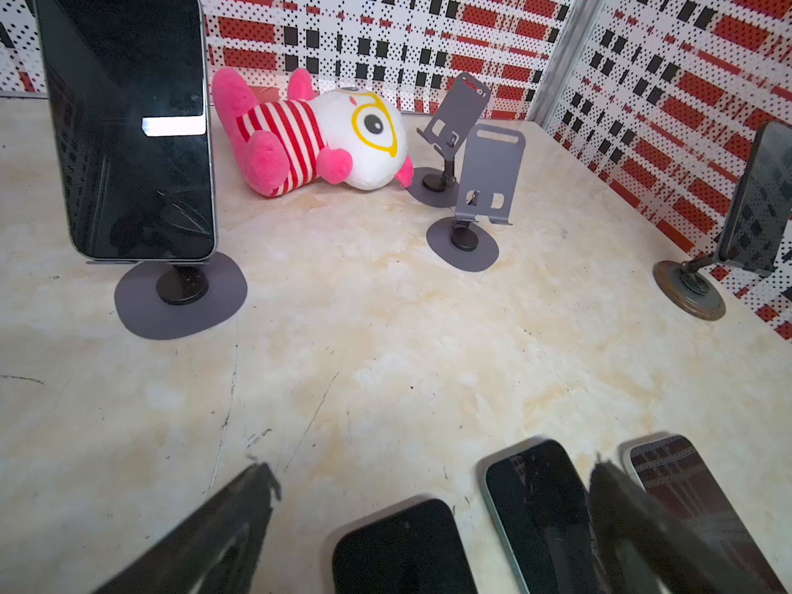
**Question:** For someone facing the camera, would it be right to tell them the plush toy is on their left compared to the phone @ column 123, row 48?
**Answer:** Yes

**Question:** Putting the phone and the plush toy in a lunchbox without changing their sideways order in the image, on which side does the phone end up: right or left?
**Answer:** Left

**Question:** A time-of-flight sensor at the camera times light round trips. Which gives the longer round trip: the plush toy or the phone?
**Answer:** The plush toy

